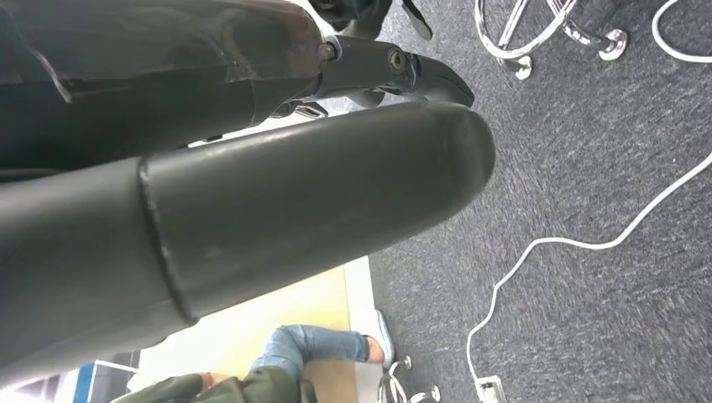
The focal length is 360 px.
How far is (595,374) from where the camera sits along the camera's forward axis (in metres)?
0.609

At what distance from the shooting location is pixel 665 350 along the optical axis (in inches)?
20.34

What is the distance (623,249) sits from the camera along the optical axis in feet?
1.890

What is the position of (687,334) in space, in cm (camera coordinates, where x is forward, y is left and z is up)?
(49.3, -45.2, -17.9)

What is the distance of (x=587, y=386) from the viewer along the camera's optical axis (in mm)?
620

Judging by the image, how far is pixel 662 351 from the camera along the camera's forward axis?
0.519 meters

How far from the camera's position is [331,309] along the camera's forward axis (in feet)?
4.650

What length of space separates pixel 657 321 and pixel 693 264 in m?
0.102

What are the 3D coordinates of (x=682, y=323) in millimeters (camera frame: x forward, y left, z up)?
(499, -451, -166)

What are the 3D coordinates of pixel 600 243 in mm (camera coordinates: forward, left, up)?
(611, -413, -66)

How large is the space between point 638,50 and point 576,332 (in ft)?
1.589

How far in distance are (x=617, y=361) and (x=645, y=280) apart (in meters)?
0.144

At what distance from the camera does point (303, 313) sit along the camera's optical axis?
1.379 metres

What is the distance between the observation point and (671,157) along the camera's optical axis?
0.518 metres

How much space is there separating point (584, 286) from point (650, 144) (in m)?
0.258

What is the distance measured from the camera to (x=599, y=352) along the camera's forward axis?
60.3 centimetres

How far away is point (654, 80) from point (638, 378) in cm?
45.6
